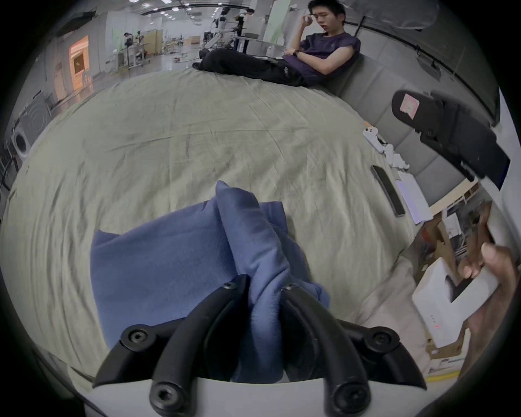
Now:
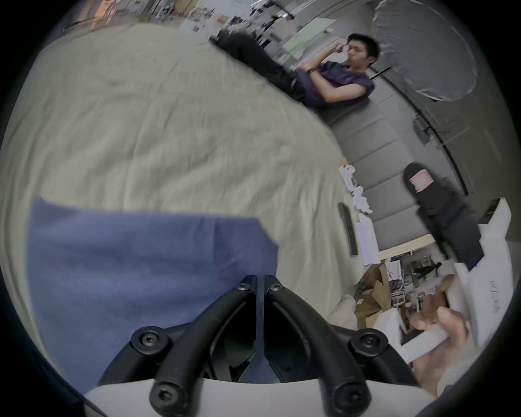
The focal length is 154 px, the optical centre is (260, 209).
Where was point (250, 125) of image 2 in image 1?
[258, 125]
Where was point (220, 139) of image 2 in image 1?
[235, 146]
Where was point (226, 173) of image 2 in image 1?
[248, 171]
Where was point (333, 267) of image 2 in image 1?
[378, 230]
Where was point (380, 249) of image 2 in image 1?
[430, 204]
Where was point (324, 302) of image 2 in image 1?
[374, 268]
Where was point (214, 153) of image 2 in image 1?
[233, 159]
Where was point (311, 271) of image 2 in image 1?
[353, 237]
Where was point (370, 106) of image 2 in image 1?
[367, 61]
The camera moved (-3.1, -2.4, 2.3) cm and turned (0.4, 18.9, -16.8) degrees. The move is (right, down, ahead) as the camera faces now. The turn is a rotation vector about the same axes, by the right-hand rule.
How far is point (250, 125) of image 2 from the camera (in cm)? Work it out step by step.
Match in image 1: (258, 125)
Lens distortion: too large to triangulate
Depth ~ 28.4 cm
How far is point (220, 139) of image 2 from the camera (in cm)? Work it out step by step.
Match in image 1: (235, 146)
Lens distortion: too large to triangulate
Depth ~ 21.6 cm
